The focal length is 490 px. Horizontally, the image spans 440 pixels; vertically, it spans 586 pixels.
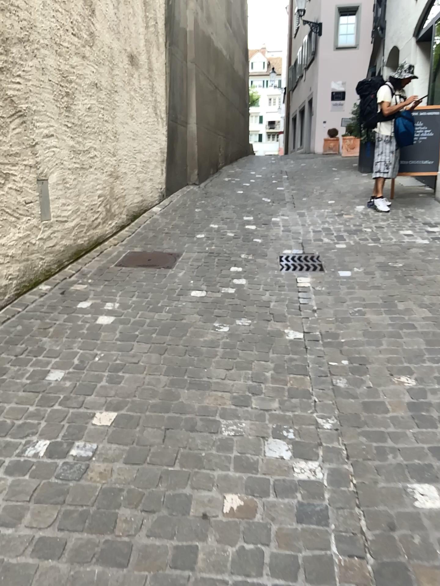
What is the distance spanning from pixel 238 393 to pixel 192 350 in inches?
19.1

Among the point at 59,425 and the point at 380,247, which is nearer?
the point at 59,425

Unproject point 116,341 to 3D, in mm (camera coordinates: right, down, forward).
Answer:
(-578, 309, 2787)

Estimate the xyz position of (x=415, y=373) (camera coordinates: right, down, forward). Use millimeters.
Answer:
(978, 433, 2461)

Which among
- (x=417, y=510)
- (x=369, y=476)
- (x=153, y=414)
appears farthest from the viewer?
(x=153, y=414)

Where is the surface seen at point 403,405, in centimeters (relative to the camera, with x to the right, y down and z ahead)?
(83, 54, 222)

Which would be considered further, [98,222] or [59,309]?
[98,222]

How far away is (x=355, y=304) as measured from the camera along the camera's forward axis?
332 cm

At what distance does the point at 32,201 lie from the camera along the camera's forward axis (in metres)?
3.38

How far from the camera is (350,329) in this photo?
117 inches

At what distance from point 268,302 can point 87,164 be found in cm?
205

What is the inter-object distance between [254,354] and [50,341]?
1.15m

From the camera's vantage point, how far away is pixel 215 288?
3594 mm

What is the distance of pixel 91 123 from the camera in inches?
169

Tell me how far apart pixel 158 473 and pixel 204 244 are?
122 inches

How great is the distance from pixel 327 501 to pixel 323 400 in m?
0.62

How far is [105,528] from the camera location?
158cm

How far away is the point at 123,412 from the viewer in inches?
84.6

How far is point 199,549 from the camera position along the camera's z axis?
4.95 ft

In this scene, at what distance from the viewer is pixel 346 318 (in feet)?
10.2

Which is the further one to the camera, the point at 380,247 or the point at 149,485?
the point at 380,247

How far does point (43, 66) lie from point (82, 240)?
1.35 meters

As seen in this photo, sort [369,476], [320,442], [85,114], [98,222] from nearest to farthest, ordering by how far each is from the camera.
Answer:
1. [369,476]
2. [320,442]
3. [85,114]
4. [98,222]
